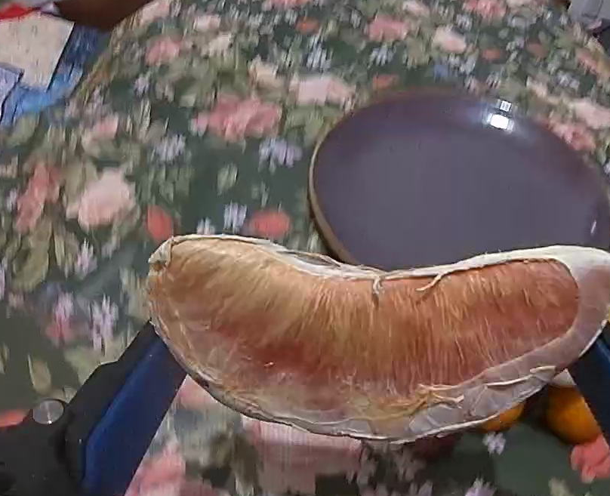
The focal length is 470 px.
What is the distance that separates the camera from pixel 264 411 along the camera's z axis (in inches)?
3.87

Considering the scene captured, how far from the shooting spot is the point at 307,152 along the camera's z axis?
299 mm

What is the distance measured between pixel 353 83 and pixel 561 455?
32.6cm

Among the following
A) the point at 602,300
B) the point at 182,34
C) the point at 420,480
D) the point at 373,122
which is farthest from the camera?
the point at 182,34

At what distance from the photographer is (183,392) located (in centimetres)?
19.1

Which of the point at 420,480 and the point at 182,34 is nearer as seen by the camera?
the point at 420,480

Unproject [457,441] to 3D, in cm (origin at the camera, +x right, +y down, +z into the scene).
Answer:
(6.2, 8.5, 18.0)

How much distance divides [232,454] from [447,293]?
12.9 cm

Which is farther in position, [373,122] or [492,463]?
[373,122]

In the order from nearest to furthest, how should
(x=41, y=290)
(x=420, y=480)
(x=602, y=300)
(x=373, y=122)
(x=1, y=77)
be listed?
(x=602, y=300) → (x=420, y=480) → (x=41, y=290) → (x=373, y=122) → (x=1, y=77)

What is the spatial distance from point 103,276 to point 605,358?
215mm

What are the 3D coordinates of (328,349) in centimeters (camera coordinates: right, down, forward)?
(0.4, 2.1, 9.2)

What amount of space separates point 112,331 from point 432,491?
154 millimetres

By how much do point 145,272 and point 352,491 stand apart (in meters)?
0.140

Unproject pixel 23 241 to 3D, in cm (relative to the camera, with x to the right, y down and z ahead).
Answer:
(-17.8, 0.3, 25.4)

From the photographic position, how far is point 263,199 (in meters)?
0.271

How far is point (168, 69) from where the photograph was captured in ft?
1.428

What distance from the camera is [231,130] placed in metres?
0.322

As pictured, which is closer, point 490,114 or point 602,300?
point 602,300

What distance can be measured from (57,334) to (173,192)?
0.108 meters

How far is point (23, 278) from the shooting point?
0.240m

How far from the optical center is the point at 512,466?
169mm

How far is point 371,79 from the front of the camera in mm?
385
